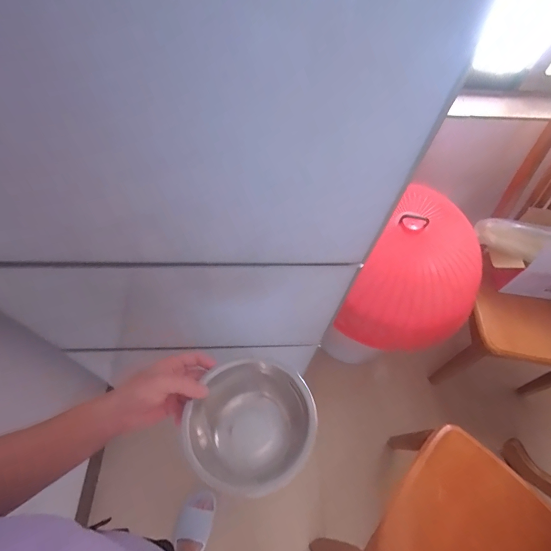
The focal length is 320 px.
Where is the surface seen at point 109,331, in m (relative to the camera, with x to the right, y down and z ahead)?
(-0.330, 0.112, 0.639)

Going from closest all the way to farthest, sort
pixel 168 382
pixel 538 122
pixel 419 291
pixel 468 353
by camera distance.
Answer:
pixel 168 382 < pixel 419 291 < pixel 538 122 < pixel 468 353

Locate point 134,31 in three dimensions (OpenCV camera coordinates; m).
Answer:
(-0.154, -0.267, 0.350)

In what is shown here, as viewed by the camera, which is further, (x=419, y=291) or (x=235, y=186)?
(x=235, y=186)

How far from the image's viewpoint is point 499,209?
104.8cm

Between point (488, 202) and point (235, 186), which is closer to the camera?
point (235, 186)

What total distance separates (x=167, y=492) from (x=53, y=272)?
849 mm

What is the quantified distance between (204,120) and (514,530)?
1.104 m

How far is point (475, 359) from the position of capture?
3.665 feet

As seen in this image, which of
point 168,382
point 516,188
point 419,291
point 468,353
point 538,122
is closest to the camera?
point 168,382

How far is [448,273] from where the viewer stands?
31.73 inches

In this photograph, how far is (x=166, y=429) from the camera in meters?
1.047

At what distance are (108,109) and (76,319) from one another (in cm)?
42.9

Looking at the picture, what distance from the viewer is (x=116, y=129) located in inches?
13.26

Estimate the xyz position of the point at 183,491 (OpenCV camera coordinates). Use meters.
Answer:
(-0.291, 0.680, 1.010)

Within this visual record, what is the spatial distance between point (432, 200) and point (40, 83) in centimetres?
89.3

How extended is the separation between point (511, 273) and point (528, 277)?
4.5cm

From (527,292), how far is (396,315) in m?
0.572

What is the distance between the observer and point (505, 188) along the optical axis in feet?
3.343

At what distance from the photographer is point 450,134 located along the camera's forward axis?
99.9cm

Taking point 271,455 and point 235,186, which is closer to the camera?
point 271,455

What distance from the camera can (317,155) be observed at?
3.414 feet

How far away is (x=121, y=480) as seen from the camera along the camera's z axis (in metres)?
0.972
